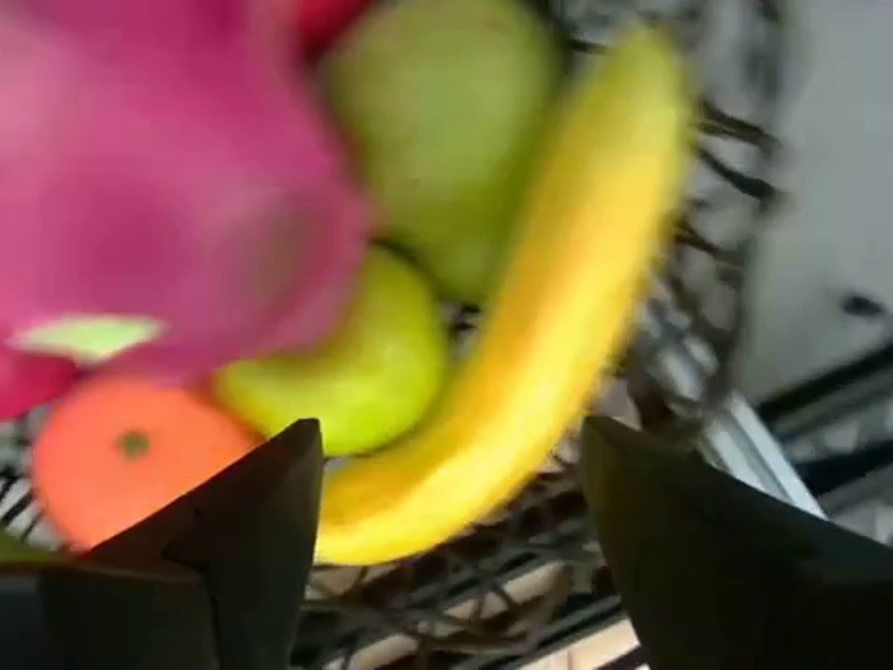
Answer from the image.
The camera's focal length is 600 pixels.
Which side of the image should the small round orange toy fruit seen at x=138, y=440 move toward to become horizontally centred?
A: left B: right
B
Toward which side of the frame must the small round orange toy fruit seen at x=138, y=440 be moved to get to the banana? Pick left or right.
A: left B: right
B
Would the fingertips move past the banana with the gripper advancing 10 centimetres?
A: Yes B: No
A
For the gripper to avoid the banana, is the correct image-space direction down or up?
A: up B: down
A
